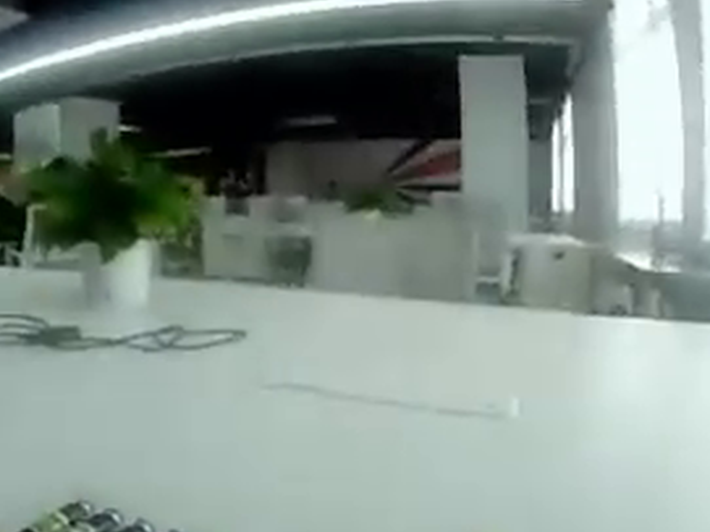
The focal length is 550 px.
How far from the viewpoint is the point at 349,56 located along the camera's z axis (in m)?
5.068

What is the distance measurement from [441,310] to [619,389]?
48.0cm

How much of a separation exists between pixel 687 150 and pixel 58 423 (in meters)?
2.523

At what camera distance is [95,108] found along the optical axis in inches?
198.05

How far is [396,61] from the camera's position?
5.281 m

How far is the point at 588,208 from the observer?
14.413 ft

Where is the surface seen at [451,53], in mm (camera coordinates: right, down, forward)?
(1023, -2047, 5116)

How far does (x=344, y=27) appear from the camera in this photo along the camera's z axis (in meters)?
4.538

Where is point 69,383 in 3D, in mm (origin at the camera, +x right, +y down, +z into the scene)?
(-320, 136, 559)

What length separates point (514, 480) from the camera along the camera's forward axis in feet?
1.343

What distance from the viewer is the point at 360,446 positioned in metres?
0.469

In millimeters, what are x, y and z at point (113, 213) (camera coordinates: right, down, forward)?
(-434, -99, 937)

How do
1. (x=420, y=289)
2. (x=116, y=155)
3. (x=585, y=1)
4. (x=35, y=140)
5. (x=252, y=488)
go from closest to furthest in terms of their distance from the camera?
1. (x=252, y=488)
2. (x=116, y=155)
3. (x=420, y=289)
4. (x=585, y=1)
5. (x=35, y=140)

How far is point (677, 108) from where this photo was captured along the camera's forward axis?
2206mm

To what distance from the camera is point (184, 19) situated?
3941mm

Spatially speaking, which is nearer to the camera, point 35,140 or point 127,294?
point 127,294

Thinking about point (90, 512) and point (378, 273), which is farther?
point (378, 273)

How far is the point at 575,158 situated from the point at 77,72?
4745mm

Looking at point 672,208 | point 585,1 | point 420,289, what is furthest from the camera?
point 585,1

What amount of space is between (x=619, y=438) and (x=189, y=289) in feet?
3.188

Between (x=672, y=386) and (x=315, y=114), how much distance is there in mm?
5166

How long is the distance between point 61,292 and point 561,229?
15.264 ft

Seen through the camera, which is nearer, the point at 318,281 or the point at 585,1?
the point at 318,281
